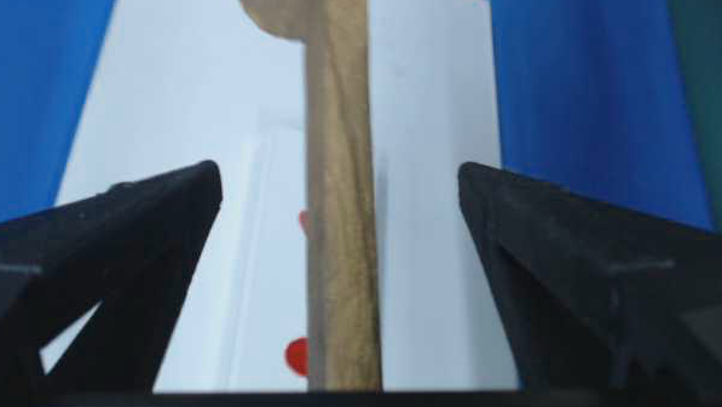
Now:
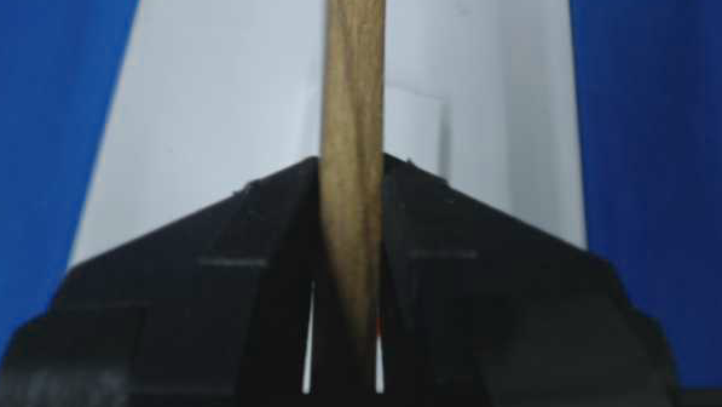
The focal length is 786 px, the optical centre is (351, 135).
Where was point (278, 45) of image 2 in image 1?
[230, 101]
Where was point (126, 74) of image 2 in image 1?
[86, 125]
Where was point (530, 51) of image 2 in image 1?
[460, 112]
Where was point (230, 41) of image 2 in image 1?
[184, 97]
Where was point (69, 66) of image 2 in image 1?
[31, 115]
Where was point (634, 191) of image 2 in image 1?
hidden
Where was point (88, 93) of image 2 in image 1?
[49, 142]
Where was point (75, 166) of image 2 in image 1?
[35, 210]
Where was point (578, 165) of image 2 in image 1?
hidden
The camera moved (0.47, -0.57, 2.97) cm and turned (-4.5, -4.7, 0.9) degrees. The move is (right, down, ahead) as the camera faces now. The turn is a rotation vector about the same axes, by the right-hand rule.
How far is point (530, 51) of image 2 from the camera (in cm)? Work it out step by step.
In image 1: (460, 112)
Lens distortion: small
Without the rotation = (460, 112) rotated by (4.5, 4.7, -0.9) degrees = (527, 47)
Disparity in y = 47 - 51 = -4 px, too small to triangulate
Depth ≈ 41.9 cm
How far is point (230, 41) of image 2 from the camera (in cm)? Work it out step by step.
In image 1: (184, 97)
Lens distortion: small
Without the rotation = (184, 97) rotated by (4.5, 4.7, -0.9) degrees = (248, 38)
Disparity in x = 248 - 230 = 18 px
Pixels from centre = 248 - 351 = -103 px
Depth = (focal length * move right - pixels from centre * move ahead) / disparity = (786 * 0.47 - (-103) * 2.97) / 18 = (369.42 - (-305.91)) / 18 = 675.33 / 18 = 37.5 cm
